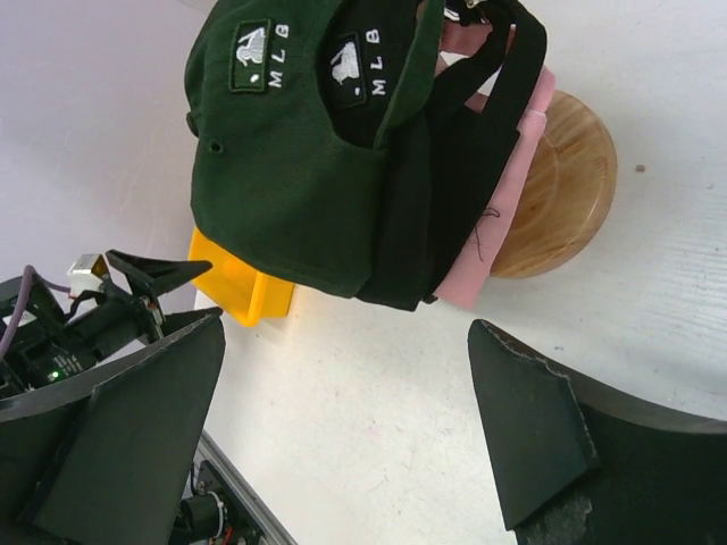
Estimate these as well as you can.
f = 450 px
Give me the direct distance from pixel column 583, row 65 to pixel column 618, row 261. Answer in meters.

0.159m

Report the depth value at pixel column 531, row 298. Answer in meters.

0.359m

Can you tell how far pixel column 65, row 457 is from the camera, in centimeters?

7.1cm

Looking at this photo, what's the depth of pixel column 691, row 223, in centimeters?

28.4cm

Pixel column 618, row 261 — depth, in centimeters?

31.3cm

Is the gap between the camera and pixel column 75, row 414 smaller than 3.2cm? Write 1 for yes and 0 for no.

0

